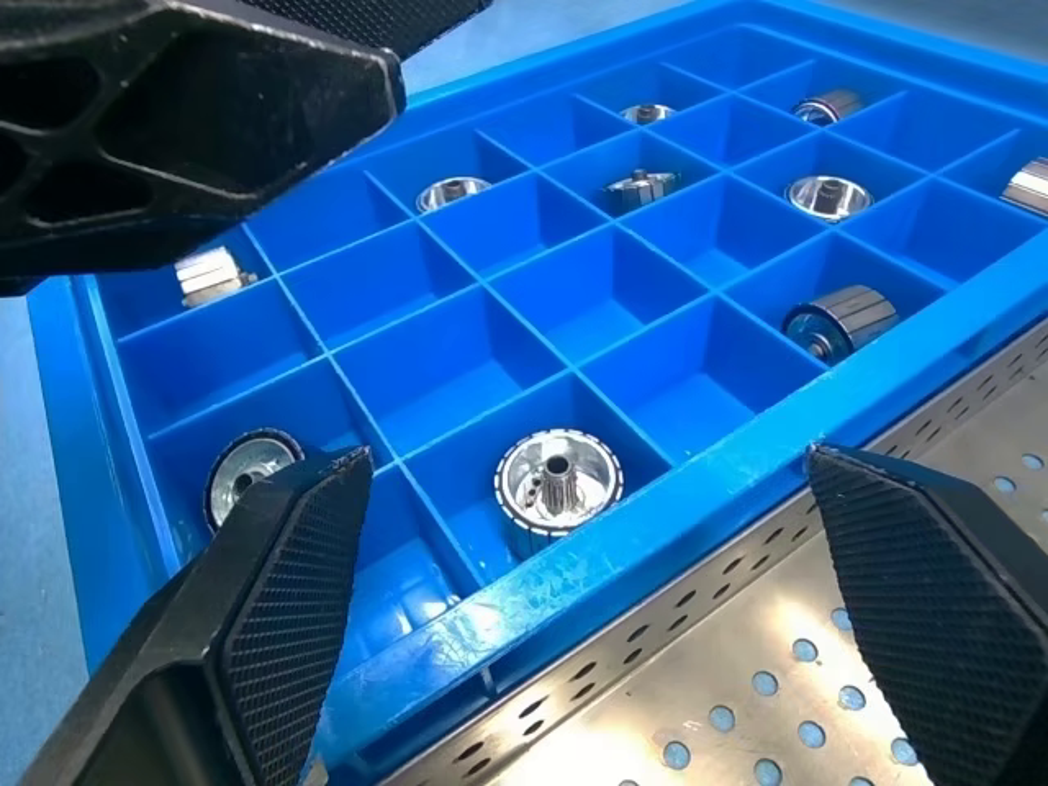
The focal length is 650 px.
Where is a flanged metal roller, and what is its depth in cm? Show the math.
Pixel: (559, 475)
Edges: (503, 511), (610, 449)
Size in pixels = √((610 − 503)² + (511 − 449)²) = 124 px
Real size ≈ 3.5 cm
Distance from the camera = focal length × real size ÷ size in pixels = 650 × 3.5 ÷ 124 = 18.3 cm
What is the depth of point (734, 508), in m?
0.15
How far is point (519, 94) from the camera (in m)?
0.31
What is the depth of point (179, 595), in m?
0.06
